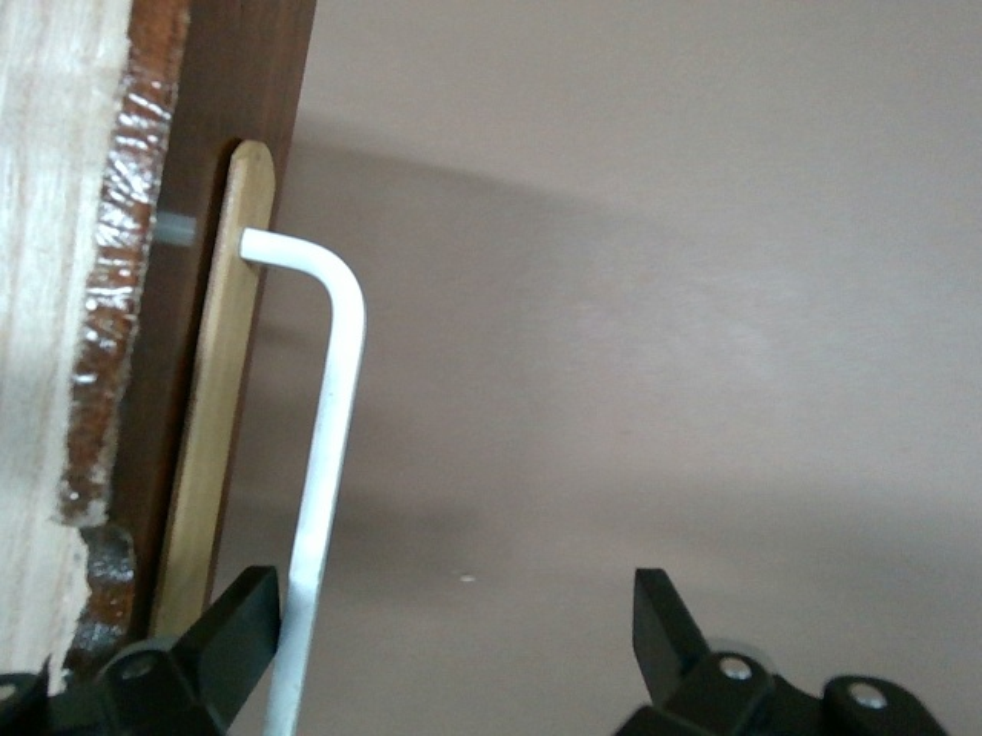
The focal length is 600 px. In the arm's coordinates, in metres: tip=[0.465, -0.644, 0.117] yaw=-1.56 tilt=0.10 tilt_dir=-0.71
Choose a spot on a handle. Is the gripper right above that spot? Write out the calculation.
Handle: at (330, 445)
Going straight down, the gripper lands at: (457, 501)
Offset right in the image ≈ -0.028 m
Offset up in the image ≈ 0.047 m
Image right, in the arm's axes = (cos(yaw), sin(yaw)) = (cos(-1.56), sin(-1.56)) = (0.011, -1.000)
Image up, in the arm's axes = (-sin(yaw), cos(yaw)) = (1.000, 0.011)
Move = offset right · image right + offset up · image up = -0.028 · (0.011, -1.000) + 0.047 · (1.000, 0.011) = (0.047, 0.029) m
Target = tip + move = (0.465, -0.644) + (0.047, 0.029) = (0.512, -0.615) m
Length of the move = √(0.047² + 0.029²) = 0.055 m
Lined up (within 0.02 m)? 0.055 ≥ 0.02, so no
